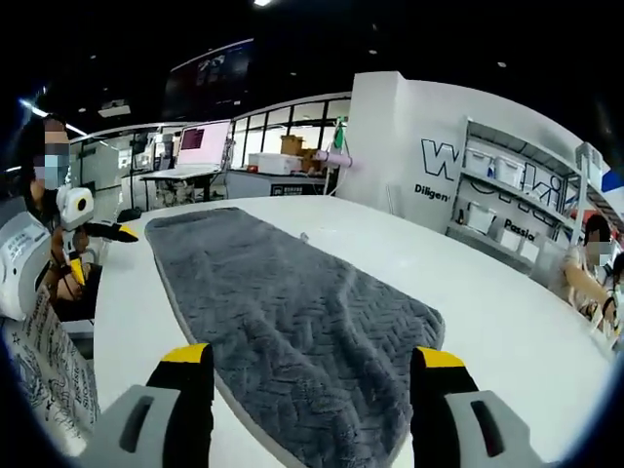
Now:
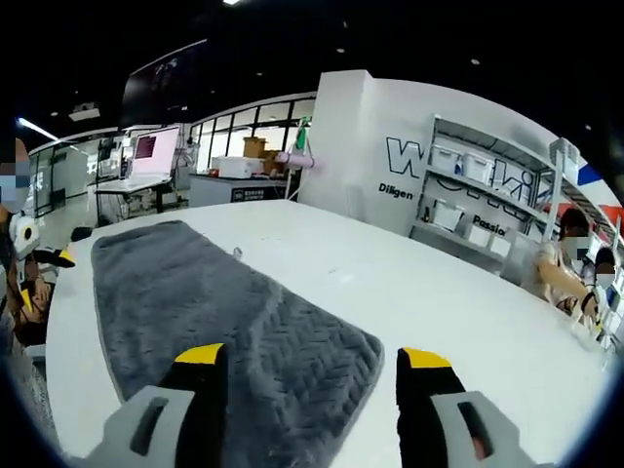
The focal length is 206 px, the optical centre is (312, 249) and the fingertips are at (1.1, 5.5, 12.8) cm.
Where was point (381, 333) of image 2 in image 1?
[438, 308]
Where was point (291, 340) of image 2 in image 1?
[372, 307]
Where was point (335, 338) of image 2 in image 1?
[407, 308]
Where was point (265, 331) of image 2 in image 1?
[349, 300]
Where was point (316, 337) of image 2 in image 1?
[391, 306]
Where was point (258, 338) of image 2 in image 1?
[346, 304]
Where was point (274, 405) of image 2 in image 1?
[373, 355]
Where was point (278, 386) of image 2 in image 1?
[370, 342]
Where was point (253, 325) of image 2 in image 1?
[339, 294]
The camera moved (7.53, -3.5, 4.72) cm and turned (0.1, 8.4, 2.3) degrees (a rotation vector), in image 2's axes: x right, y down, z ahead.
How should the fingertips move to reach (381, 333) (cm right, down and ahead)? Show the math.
Match in image 1: (438, 308)
Lens distortion: significant, but it mostly cancels in the depth
Without the rotation = (438, 308) rotated by (-0.1, -8.4, -2.3) degrees = (402, 300)
Shift in y = 300 - 333 = -33 px
Pixels from centre = 300 - 249 = 51 px
Depth = (focal length × move down - pixels from centre × move ahead) / shift = (206 × (-3.5) - 51 × 4.72) / (-33) = (-721 - 240.72) / (-33) = -961.72 / (-33) = 29.1 cm
Right of the camera ≈ 10.8 cm
Down from the camera ≈ 13.0 cm
Offset = (right, down, depth) - fingertips = (10.8, 13.0, 29.1) - (1.1, 5.5, 12.8) = (9.7, 7.5, 16.3) cm
Between the fingers? no
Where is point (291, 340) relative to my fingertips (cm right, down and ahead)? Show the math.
Match in image 1: (372, 307)
Lens distortion: too large to triangulate
Estimated depth ≈ 24.2 cm
Right of the camera ≈ -2.7 cm
Down from the camera ≈ 11.5 cm
Offset = (right, down, depth) - fingertips = (-2.7, 11.5, 24.2) - (1.1, 5.5, 12.8) = (-3.8, 6.0, 11.4) cm
Between the fingers? no
